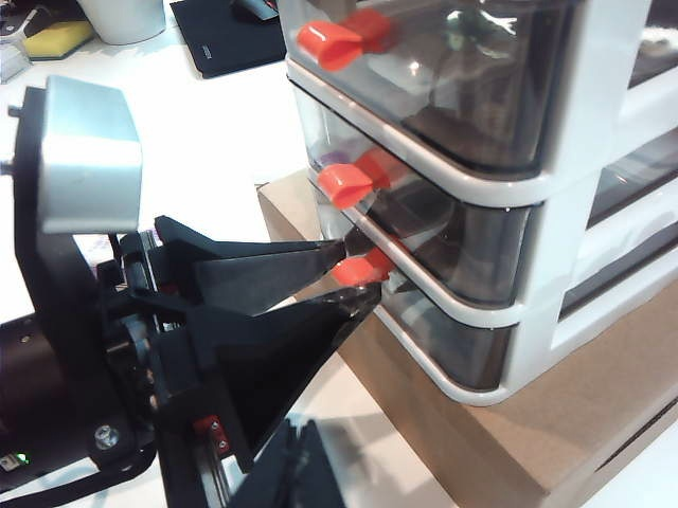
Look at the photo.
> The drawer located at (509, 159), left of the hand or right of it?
Right
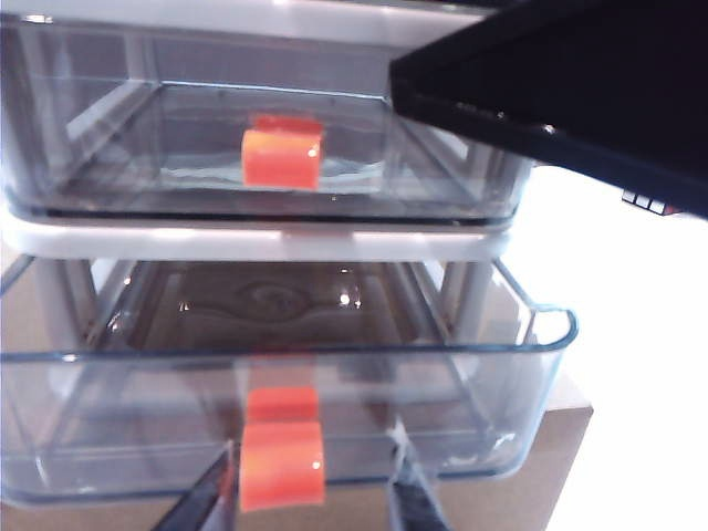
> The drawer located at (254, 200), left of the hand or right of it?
Left
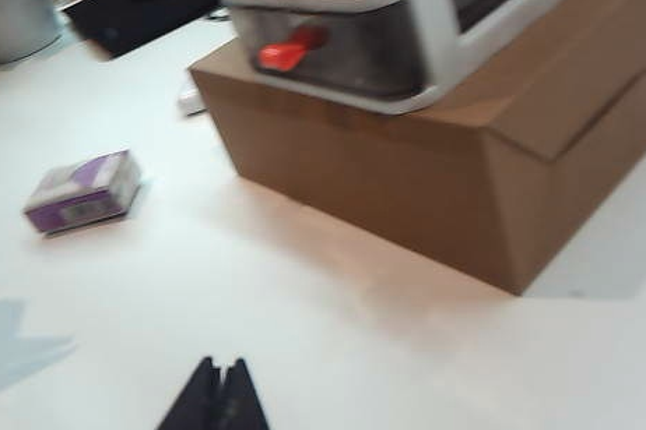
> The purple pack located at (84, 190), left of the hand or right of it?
Left
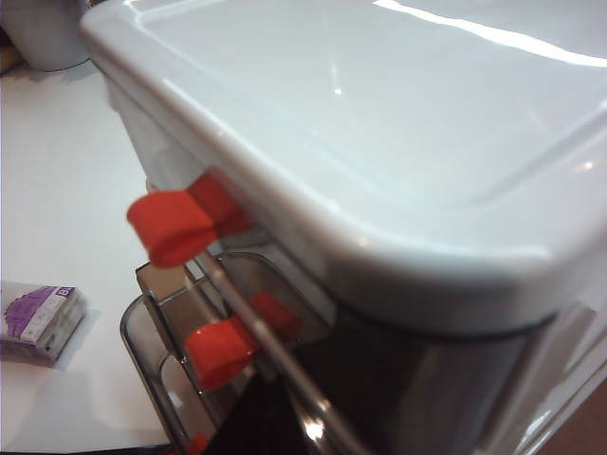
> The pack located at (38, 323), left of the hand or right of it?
Left
